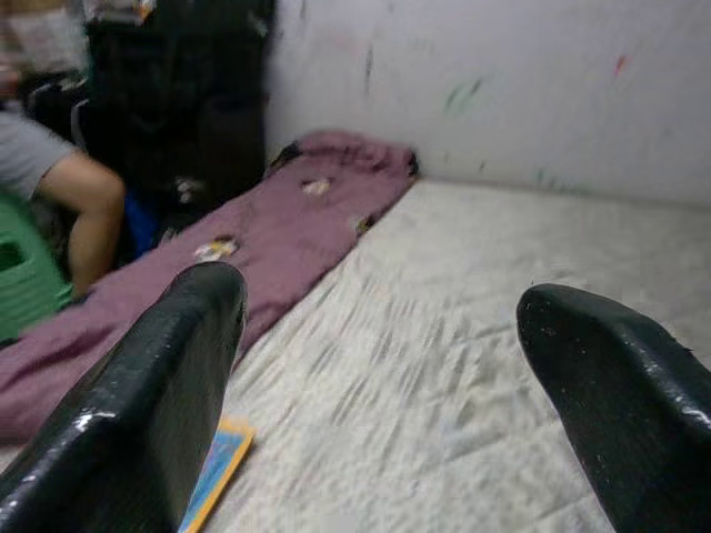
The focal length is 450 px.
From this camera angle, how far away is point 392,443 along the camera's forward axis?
564mm

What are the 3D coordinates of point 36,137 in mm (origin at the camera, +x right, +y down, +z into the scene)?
(-812, -335, 1143)

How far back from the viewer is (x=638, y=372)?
65 mm

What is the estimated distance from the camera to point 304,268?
929mm

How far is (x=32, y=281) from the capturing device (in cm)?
123.5

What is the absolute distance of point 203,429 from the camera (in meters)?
0.080

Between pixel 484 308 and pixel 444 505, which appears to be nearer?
pixel 444 505

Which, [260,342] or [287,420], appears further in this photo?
[260,342]

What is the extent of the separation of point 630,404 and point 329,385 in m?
0.613

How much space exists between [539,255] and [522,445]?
55.9 centimetres

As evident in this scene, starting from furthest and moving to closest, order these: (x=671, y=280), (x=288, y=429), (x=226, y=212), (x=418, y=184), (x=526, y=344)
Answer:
(x=418, y=184) > (x=226, y=212) > (x=671, y=280) > (x=288, y=429) > (x=526, y=344)

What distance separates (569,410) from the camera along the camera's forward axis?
0.084m

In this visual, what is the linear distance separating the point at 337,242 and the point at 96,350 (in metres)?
0.536

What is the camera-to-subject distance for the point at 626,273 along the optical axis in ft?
3.106

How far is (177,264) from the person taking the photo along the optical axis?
948mm

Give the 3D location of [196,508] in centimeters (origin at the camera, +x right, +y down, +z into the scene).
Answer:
(-17.1, 25.6, 48.2)

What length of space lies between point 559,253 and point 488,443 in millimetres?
607

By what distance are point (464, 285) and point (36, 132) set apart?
44.65 inches

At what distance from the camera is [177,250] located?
3.330 ft

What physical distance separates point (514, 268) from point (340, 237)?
39.3cm

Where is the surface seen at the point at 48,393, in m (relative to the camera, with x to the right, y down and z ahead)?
(-0.385, 0.156, 0.564)

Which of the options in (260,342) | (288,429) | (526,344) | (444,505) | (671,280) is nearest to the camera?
(526,344)

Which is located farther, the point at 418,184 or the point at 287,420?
the point at 418,184
